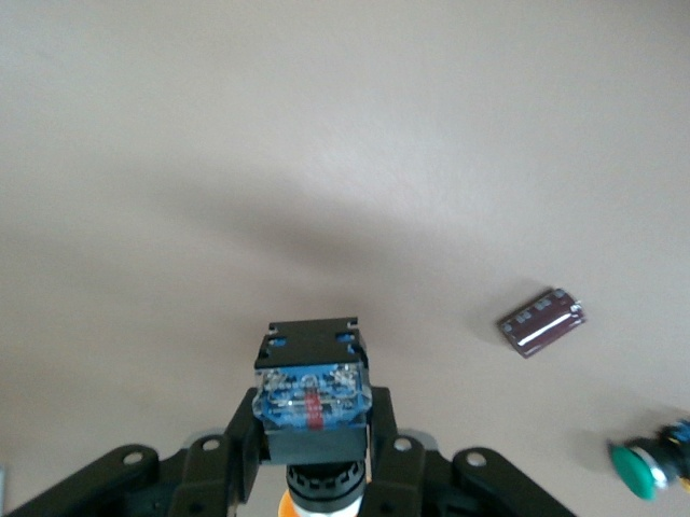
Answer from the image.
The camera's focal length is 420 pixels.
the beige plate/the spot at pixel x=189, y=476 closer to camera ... No beige plate in this image.
green button (x, y) ... x=642, y=466
dark purple cylinder position in the image ... x=542, y=321
